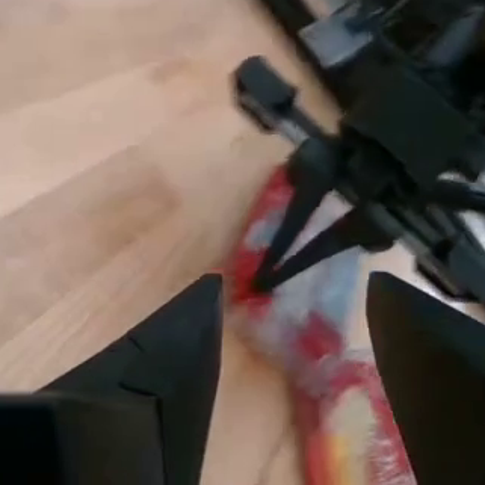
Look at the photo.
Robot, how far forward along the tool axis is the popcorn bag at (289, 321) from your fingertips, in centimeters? 17.9 cm.
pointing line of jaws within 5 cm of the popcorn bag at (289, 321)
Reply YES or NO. NO.
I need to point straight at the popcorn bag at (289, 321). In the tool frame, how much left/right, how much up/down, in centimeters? Right 1.3 cm, down 11.6 cm.
